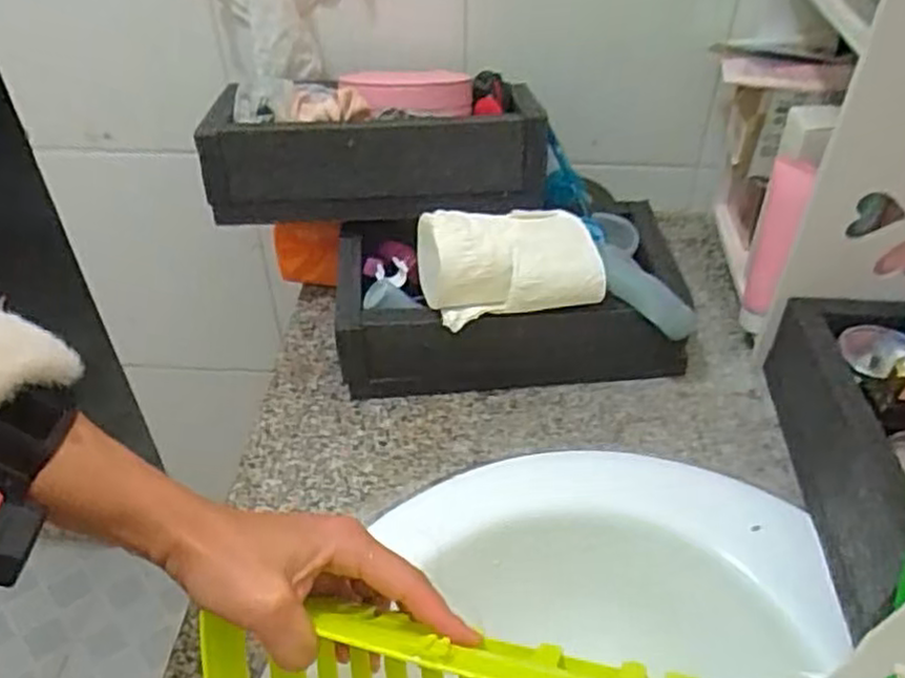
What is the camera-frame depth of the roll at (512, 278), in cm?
59.8
